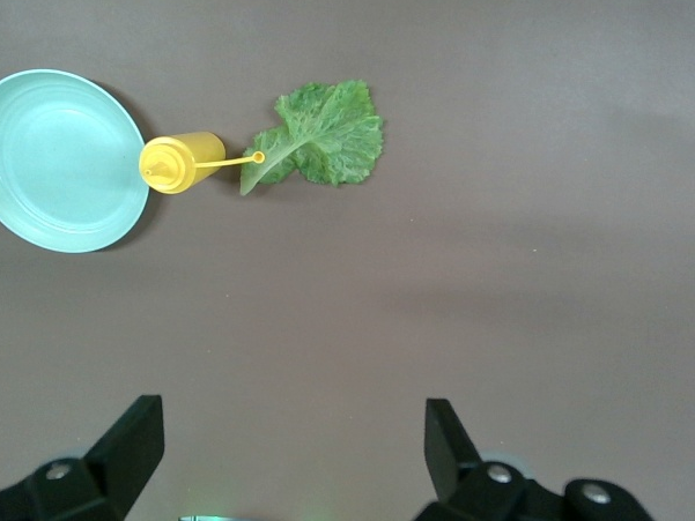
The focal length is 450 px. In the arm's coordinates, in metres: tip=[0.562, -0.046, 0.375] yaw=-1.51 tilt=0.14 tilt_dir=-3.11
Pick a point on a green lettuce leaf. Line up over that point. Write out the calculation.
Green lettuce leaf: pixel (328, 139)
Going straight down, the gripper lands at: (316, 214)
Gap right in the picture: about 0.015 m
Gap up in the picture: about 0.087 m
Picture right, in the arm's axes = (cos(yaw), sin(yaw)) = (cos(-1.51), sin(-1.51)) = (0.061, -0.998)
Picture up, in the arm's axes = (-sin(yaw), cos(yaw)) = (0.998, 0.061)
Move = gap right * picture right + gap up * picture up = 0.015 * (0.061, -0.998) + 0.087 * (0.998, 0.061) = (0.088, -0.010) m
New position = tip + move = (0.562, -0.046) + (0.088, -0.010) = (0.650, -0.056) m
Length of the move = sqrt(0.088^2 + (-0.010)^2) = 0.089 m
Lined up before the move (within 0.02 m)? 0.089 >= 0.02, so no
